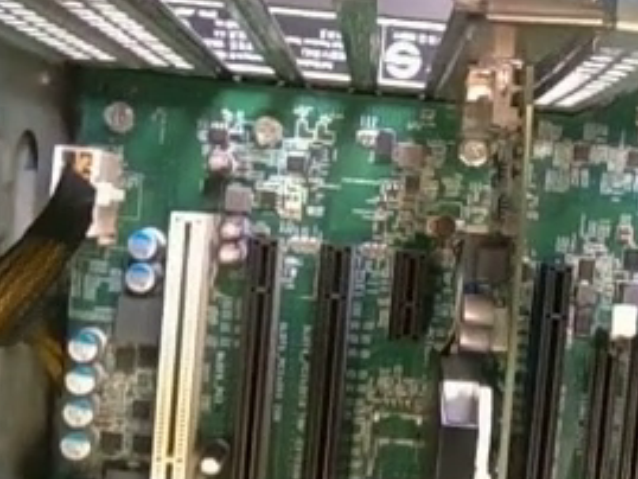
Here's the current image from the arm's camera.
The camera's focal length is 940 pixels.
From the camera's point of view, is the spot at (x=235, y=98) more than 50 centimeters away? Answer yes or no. No
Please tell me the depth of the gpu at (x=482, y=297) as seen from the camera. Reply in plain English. 20.5 centimeters, roughly.
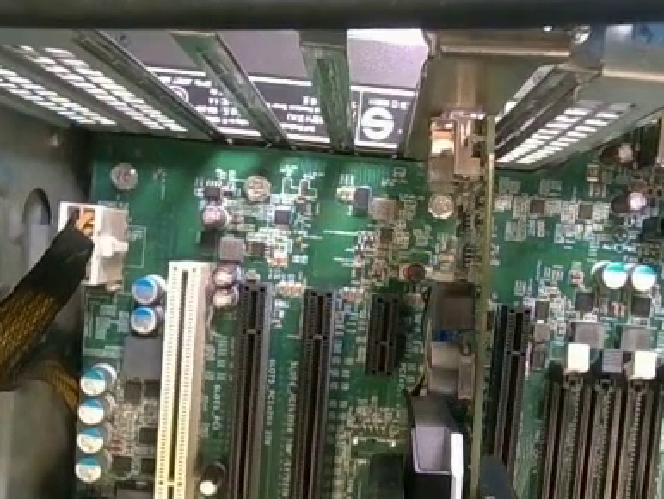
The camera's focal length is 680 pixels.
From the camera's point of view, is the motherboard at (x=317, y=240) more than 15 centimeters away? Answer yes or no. Yes
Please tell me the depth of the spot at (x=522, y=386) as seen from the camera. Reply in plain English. 20.7 centimeters, roughly.
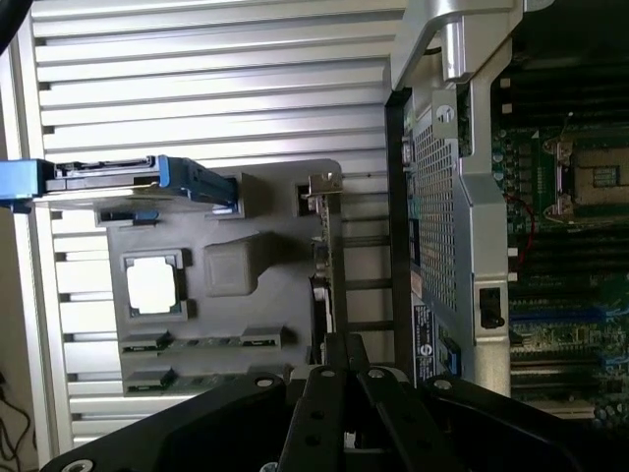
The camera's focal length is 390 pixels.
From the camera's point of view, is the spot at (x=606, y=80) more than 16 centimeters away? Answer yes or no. Yes
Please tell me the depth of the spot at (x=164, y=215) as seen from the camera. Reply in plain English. 35.9 centimeters, roughly.
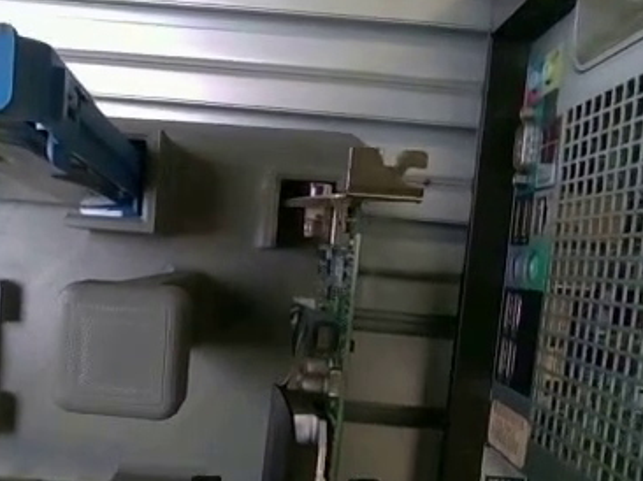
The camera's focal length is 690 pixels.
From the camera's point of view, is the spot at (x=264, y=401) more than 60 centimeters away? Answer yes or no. No
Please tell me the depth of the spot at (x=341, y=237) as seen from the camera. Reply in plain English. 21.3 centimeters, roughly.
